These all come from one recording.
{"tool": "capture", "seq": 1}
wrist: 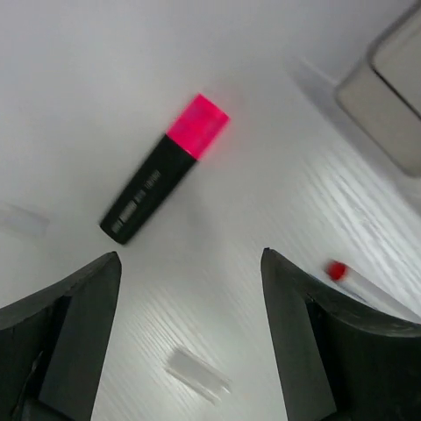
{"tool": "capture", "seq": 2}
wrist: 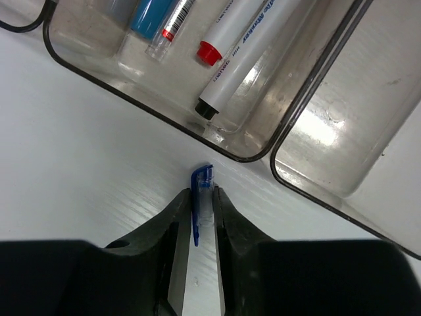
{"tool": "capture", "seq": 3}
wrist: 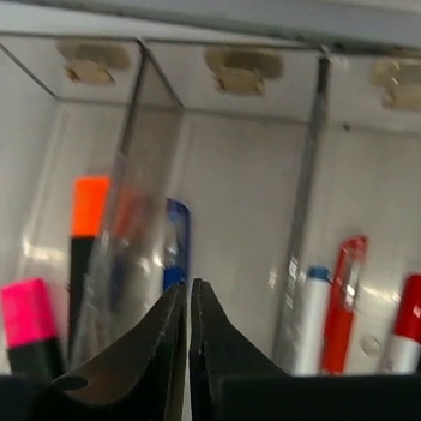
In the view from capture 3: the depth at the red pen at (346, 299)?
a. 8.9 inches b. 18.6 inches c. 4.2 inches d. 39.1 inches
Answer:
a
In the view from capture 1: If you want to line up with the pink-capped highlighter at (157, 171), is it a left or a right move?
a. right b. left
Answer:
b
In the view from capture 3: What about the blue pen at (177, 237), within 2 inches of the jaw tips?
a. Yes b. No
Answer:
b
